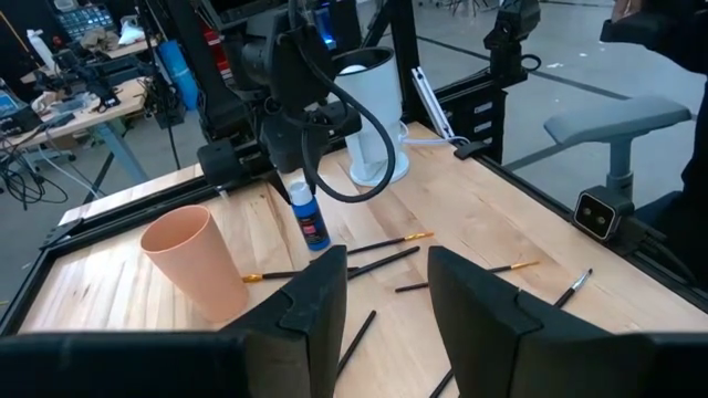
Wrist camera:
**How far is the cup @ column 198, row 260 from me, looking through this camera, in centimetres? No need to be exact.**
38 cm.

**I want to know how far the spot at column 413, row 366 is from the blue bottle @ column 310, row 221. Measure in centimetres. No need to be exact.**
22 cm

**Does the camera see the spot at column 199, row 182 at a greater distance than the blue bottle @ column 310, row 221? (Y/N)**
Y

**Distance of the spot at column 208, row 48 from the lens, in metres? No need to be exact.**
Approximately 0.54 m.

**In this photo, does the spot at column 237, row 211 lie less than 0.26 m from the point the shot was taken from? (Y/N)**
N

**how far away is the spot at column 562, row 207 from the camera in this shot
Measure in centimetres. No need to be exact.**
The spot at column 562, row 207 sits about 46 cm away.

